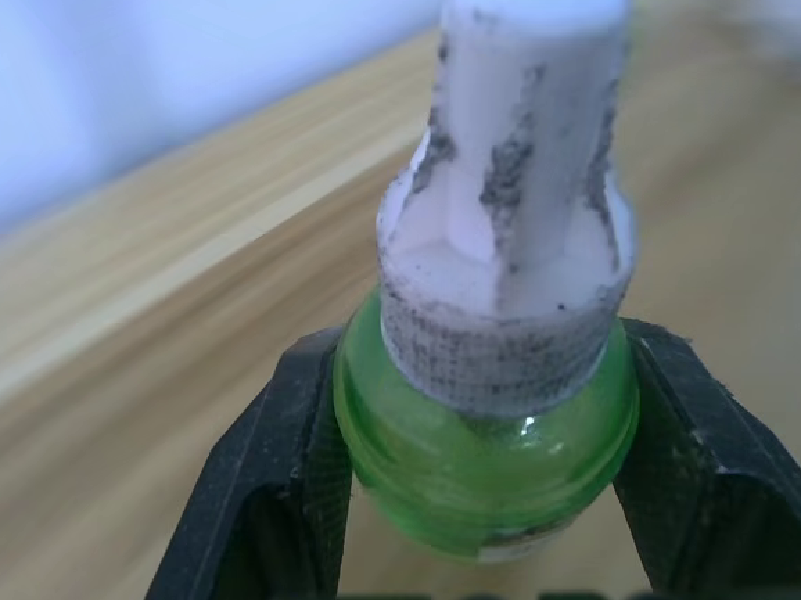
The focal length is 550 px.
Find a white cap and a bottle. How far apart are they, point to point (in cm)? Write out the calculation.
White cap: pixel (506, 306), depth ≈ 5.3 cm
Bottle: pixel (484, 387), depth ≈ 5.8 cm
Offset across the image ≈ 0.9 cm
Depth offset = 5.8 − 5.3 = 0.5 cm
Total distance = √(offset across the image² + depth offset²) = √(0.9² + 0.5²) = 1.0 cm
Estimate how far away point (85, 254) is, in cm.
17.0
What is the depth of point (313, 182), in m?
0.196
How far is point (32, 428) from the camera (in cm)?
13.4
